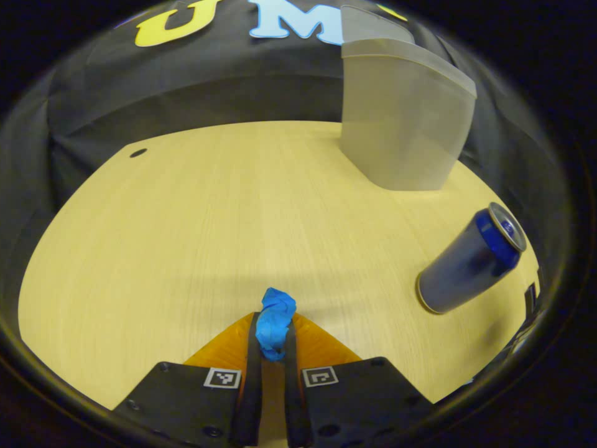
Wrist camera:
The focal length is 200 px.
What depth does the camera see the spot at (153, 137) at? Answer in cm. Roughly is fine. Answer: 52
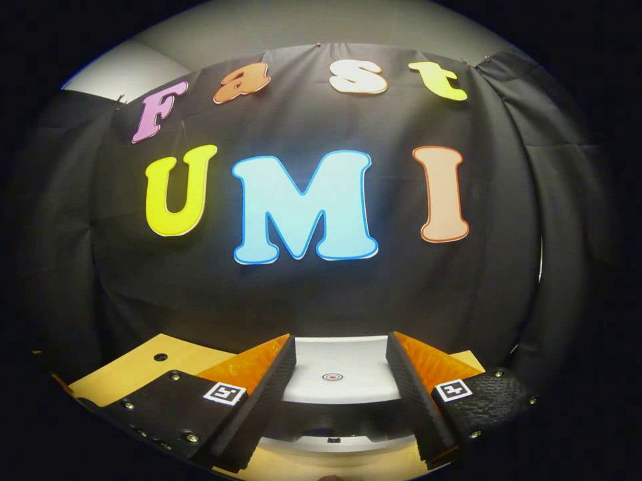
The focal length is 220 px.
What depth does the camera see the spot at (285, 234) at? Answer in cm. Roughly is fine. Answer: 50
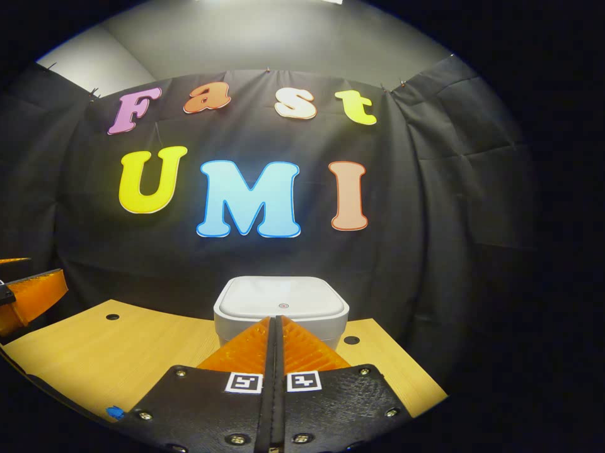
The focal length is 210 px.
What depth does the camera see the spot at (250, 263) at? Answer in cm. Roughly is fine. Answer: 65
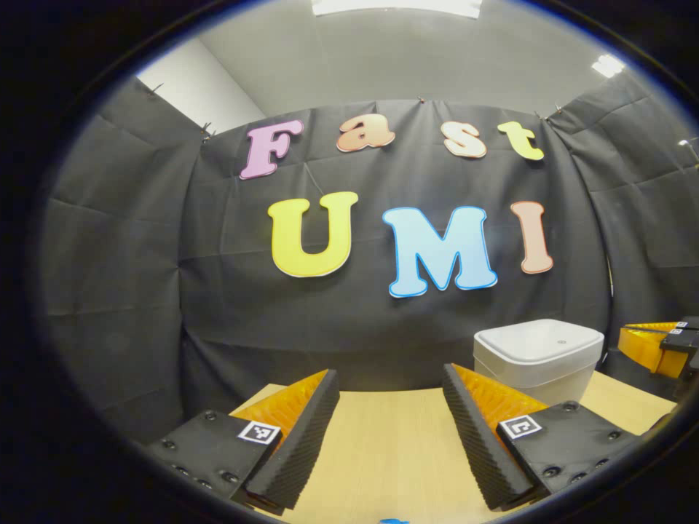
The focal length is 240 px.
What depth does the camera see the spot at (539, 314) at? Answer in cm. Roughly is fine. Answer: 70
